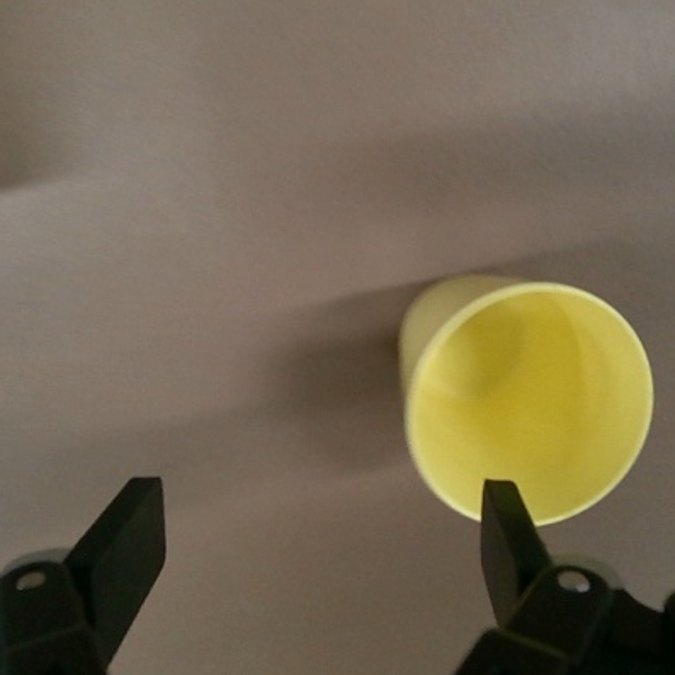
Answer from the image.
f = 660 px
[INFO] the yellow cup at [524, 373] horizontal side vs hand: right
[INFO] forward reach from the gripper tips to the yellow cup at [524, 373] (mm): 107
